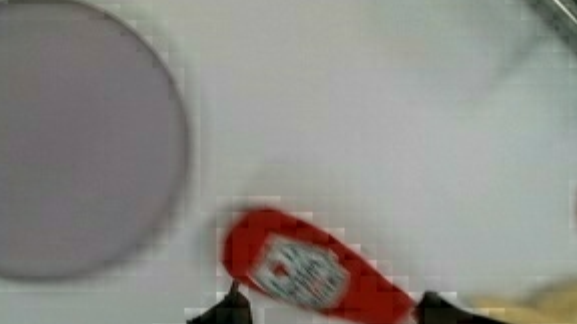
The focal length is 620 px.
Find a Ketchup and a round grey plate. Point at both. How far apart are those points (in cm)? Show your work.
Ketchup: at (315, 273), depth: about 51.4 cm
Round grey plate: at (43, 139), depth: about 50.1 cm
Gap across the image: about 24.8 cm
Depth gap = 51.4 - 50.1 = 1.3 cm
Total distance = sqrt(gap across the image^2 + depth gap^2) = sqrt(24.8^2 + 1.3^2) = 24.8 cm
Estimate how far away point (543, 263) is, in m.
0.54
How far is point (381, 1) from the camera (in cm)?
54.8
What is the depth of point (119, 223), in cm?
52.3
